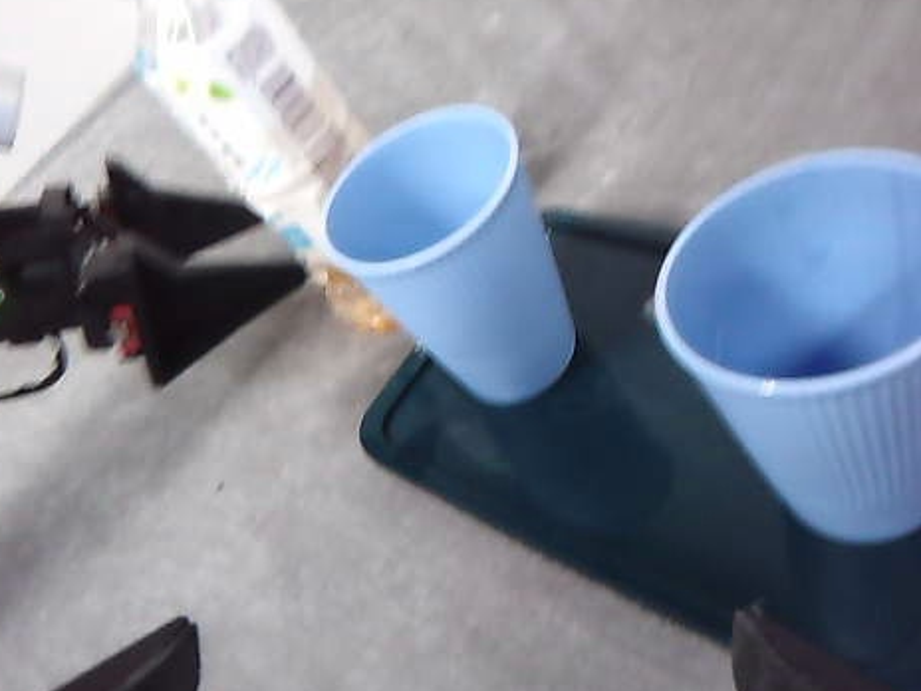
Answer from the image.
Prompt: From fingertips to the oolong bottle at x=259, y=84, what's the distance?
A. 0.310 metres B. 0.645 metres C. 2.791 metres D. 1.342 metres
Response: A. 0.310 metres

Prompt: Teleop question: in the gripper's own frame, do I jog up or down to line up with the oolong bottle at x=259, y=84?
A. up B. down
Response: A. up

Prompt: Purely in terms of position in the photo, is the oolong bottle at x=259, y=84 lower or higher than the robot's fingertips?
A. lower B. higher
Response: B. higher

